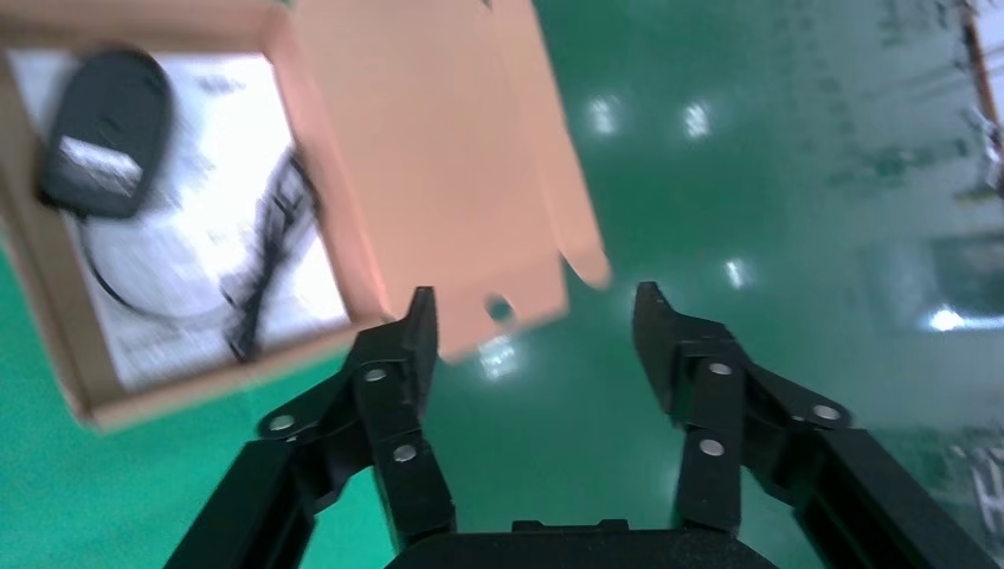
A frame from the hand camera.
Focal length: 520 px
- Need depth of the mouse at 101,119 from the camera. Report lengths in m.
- That's 0.297 m.
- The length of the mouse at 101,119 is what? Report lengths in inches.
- I'd say 4.2 in.
